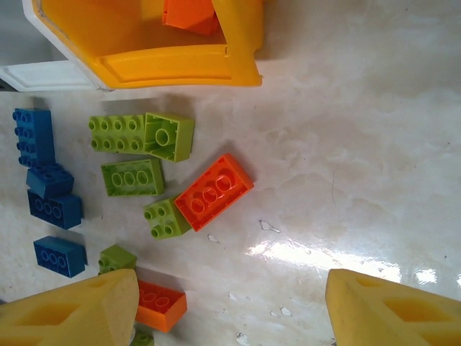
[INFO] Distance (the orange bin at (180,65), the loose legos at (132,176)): 5 inches
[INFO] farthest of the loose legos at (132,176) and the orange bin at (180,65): The loose legos
